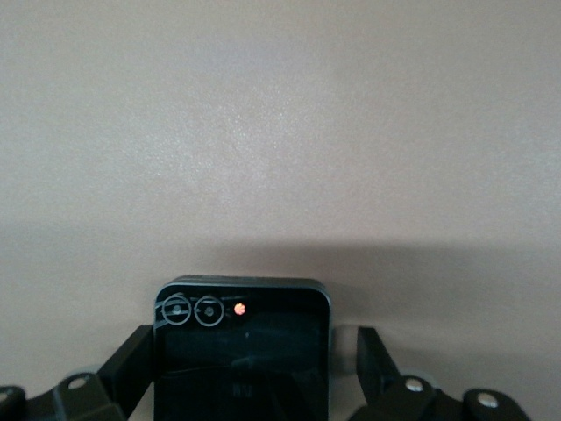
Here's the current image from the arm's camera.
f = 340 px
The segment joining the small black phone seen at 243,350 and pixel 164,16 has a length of 15.0 centimetres.
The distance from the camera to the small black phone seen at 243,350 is 13.3 centimetres.
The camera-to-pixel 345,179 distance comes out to 14.8 centimetres.
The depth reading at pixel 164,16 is 15.3 centimetres.
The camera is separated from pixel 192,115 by 15.3 centimetres.
